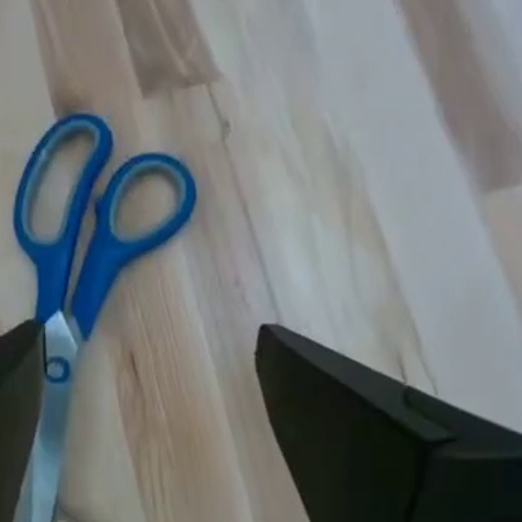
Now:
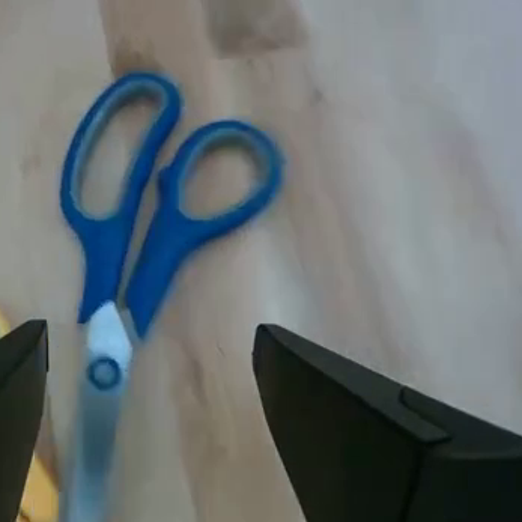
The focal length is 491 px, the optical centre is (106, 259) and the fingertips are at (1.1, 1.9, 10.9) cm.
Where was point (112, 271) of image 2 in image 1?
[59, 286]
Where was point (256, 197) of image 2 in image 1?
[175, 218]
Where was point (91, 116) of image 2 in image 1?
[36, 156]
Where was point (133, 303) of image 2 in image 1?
[77, 311]
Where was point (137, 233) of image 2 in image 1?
[79, 253]
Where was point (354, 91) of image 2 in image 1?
[256, 121]
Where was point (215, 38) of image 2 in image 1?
[140, 78]
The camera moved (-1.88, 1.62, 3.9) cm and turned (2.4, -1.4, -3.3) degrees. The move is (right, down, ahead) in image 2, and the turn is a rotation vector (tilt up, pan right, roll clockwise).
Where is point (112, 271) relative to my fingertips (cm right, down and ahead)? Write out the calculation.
Same point in image 1: (59, 286)
Lens distortion: small
Corrected for the turn = (59, 286) rotated by (-2.4, 1.4, 3.3) degrees = (69, 304)
Disparity in x = 69 - 112 = -43 px
Pixels from centre = 69 - 106 = -37 px
Depth = (focal length * move right - pixels from centre * move ahead) / disparity = (491 * (-1.88) - (-37) * 3.9) / (-43) = (-923.08 - (-144.3)) / (-43) = -778.78 / (-43) = 18.1 cm
Right of the camera = (x - centre x) * depth / focal length = (112 - 106) * 18.1 / 491 = 0.2 cm
Down from the camera = (y - centre y) * depth / focal length = (271 - 259) * 18.1 / 491 = 0.4 cm
From the fingertips = (right, down, depth) - fingertips = (0.2, 0.4, 18.1) - (1.1, 1.9, 10.9) = (-0.9, -1.5, 7.2) cm
Between the fingers? no
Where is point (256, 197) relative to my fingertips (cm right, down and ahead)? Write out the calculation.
Same point in image 1: (175, 218)
Lens distortion: small
Corrected for the turn = (175, 218) rotated by (-2.4, 1.4, 3.3) degrees = (189, 243)
Disparity in x = 189 - 256 = -67 px
Pixels from centre = 189 - 106 = 83 px
Depth = (focal length * move right - pixels from centre * move ahead) / disparity = (491 * (-1.88) - 83 * 3.9) / (-67) = (-923.08 - 323.7) / (-67) = -1246.78 / (-67) = 18.6 cm
Right of the camera = (x - centre x) * depth / focal length = (256 - 106) * 18.6 / 491 = 5.7 cm
Down from the camera = (y - centre y) * depth / focal length = (197 - 259) * 18.6 / 491 = -2.3 cm
From the fingertips = (right, down, depth) - fingertips = (5.7, -2.3, 18.6) - (1.1, 1.9, 10.9) = (4.6, -4.2, 7.7) cm
Between the fingers? no
